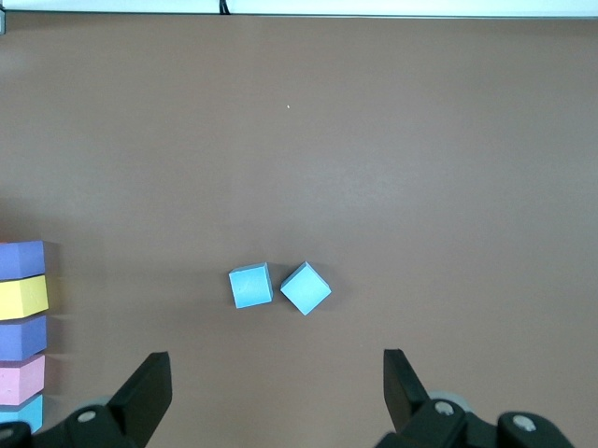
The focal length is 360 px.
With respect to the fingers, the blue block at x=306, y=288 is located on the right.
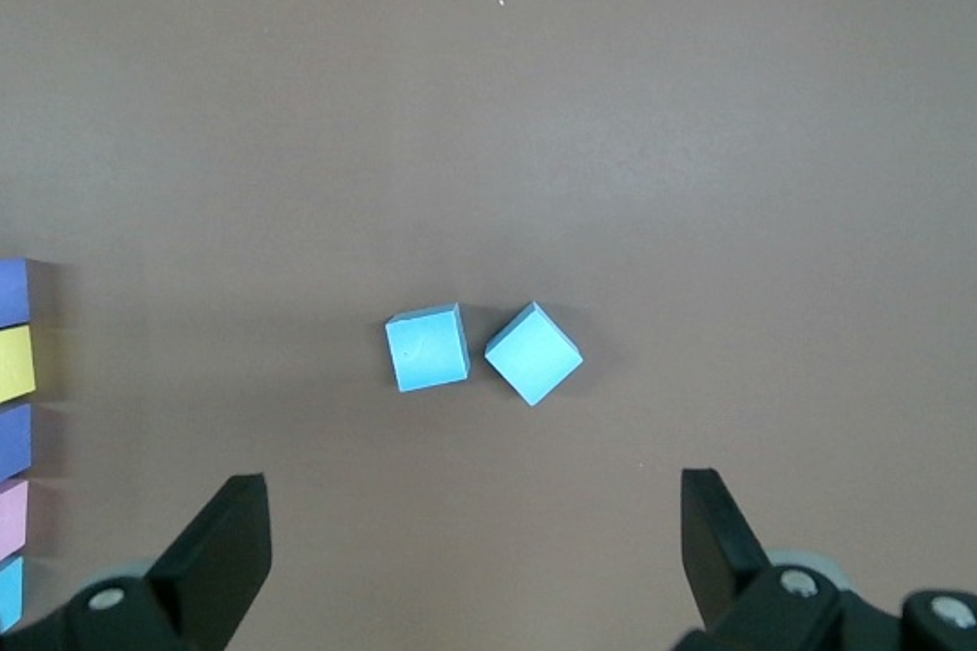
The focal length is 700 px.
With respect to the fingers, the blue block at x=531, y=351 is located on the right.
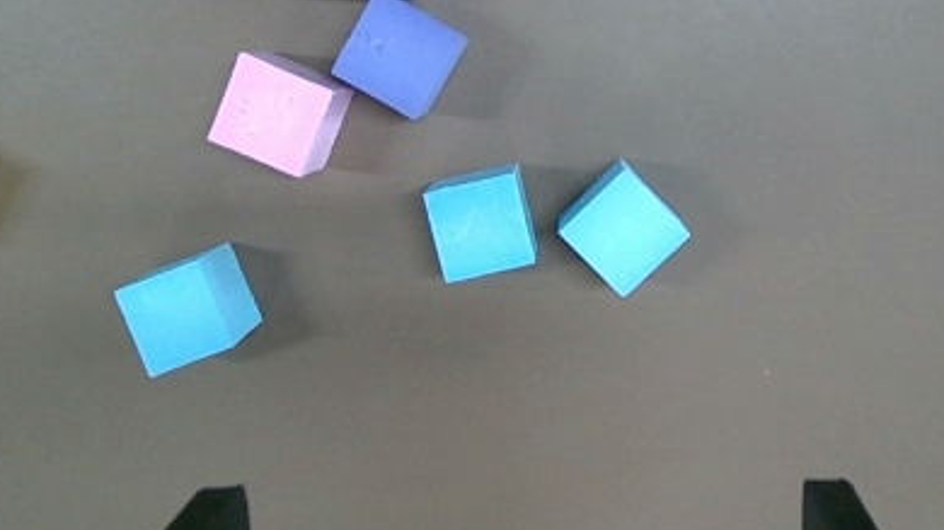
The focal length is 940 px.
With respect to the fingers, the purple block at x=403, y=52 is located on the left.
